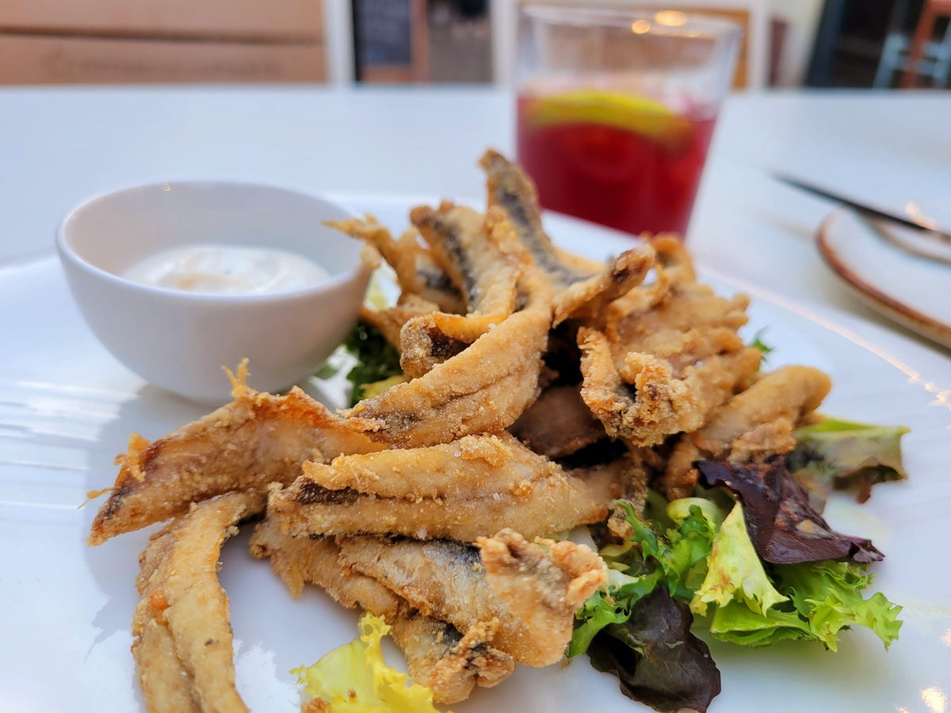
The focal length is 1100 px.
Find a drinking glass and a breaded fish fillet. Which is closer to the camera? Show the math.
Drinking glass: at (620, 109), depth ≈ 42.1 cm
Breaded fish fillet: at (445, 493), depth ≈ 26.0 cm
Comparison: 26.0 < 42.1
Closer to the camera: breaded fish fillet
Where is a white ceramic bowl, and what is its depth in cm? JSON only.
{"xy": [210, 322], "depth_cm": 29.7}
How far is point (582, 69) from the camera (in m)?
0.44
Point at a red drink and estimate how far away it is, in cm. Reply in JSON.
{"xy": [612, 158], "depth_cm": 42.8}
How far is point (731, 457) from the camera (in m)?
0.29
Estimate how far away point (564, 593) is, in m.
0.24
